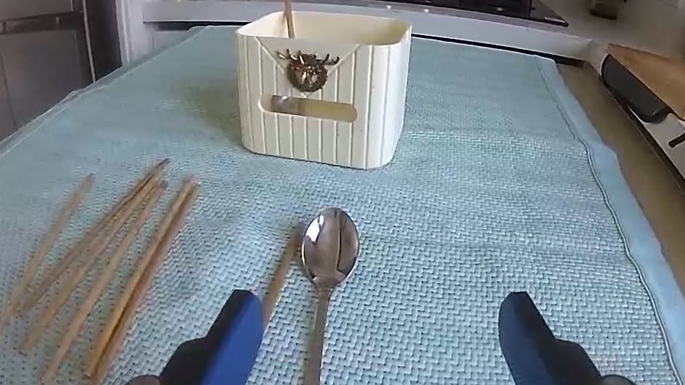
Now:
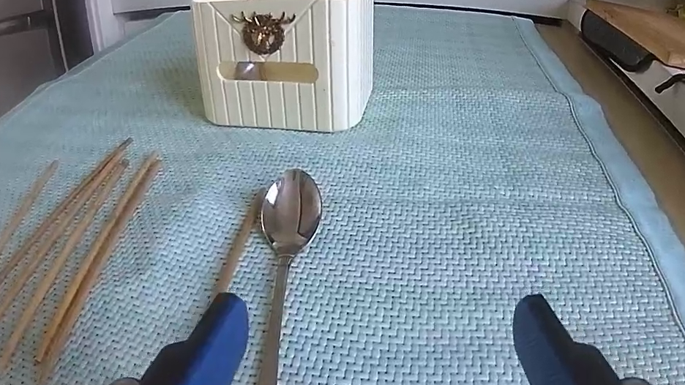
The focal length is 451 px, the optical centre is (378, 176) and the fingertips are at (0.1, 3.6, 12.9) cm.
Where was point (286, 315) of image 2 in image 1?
[326, 346]
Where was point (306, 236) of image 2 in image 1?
[344, 272]
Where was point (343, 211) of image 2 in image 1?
[377, 249]
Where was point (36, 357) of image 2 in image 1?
[85, 372]
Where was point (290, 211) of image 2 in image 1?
[330, 248]
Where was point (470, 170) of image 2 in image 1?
[493, 216]
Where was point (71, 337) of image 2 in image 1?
[119, 354]
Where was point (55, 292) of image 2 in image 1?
[101, 309]
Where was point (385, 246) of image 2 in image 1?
[415, 285]
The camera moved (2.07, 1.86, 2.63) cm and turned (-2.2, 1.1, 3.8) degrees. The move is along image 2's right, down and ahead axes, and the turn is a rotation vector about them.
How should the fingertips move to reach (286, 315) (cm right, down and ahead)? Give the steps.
Match in image 1: (326, 346)
Lens distortion: small
With the camera's turn undone = (326, 346) rotated by (2.2, -1.1, -3.8) degrees = (329, 330)
Disparity in x = 329 - 286 = 43 px
Pixels from centre = 329 - 378 = -49 px
Depth = (focal length * move right - pixels from centre * move ahead) / disparity = (451 * 2.07 - (-49) * 2.63) / 43 = (933.57 - (-128.87)) / 43 = 1062.44 / 43 = 24.7 cm
Right of the camera ~ -5.3 cm
Down from the camera ~ 8.0 cm
Offset = (right, down, depth) - fingertips = (-5.3, 8.0, 24.7) - (0.1, 3.6, 12.9) = (-5.4, 4.4, 11.8) cm
Between the fingers? no
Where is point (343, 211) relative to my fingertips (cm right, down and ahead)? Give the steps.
Match in image 1: (377, 249)
Lens distortion: small
With the camera's turn undone = (377, 249) rotated by (2.2, -1.1, -3.8) degrees = (373, 232)
Disparity in x = 373 - 343 = 30 px
Pixels from centre = 373 - 378 = -5 px
Depth = (focal length * move right - pixels from centre * move ahead) / disparity = (451 * 2.07 - (-5) * 2.63) / 30 = (933.57 - (-13.15)) / 30 = 946.72 / 30 = 31.6 cm
Right of the camera = (x - centre x) * depth / focal length = (343 - 378) * 31.6 / 451 = -2.5 cm
Down from the camera = (y - centre y) * depth / focal length = (211 - 176) * 31.6 / 451 = 2.5 cm
Offset = (right, down, depth) - fingertips = (-2.5, 2.5, 31.6) - (0.1, 3.6, 12.9) = (-2.6, -1.1, 18.7) cm
Between the fingers? no
